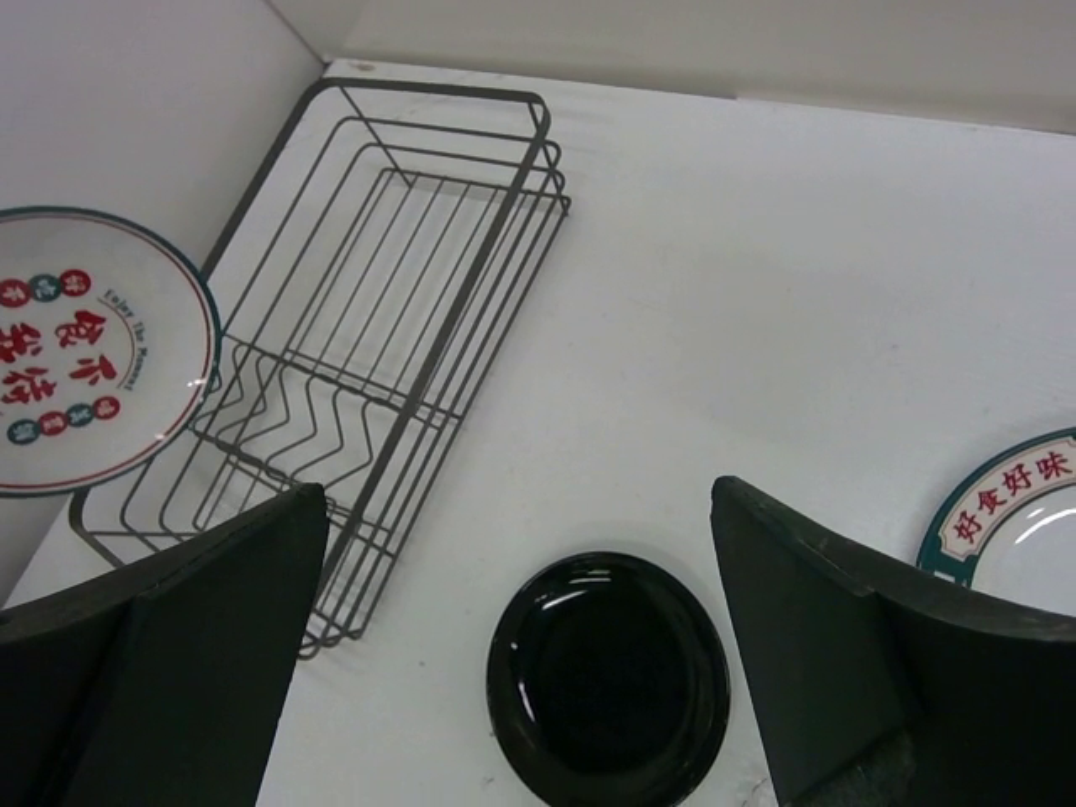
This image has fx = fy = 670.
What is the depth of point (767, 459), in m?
0.41
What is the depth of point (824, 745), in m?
0.09
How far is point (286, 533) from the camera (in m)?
0.12
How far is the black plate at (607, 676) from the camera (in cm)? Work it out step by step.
Real span ≈ 14.5 cm
Opposite edges: (488, 680), (727, 680)
Span in the image = 727 - 488 = 239 px
Depth = focal length · real span / span in the image = 670 · 14.5 / 239 = 40.6 cm
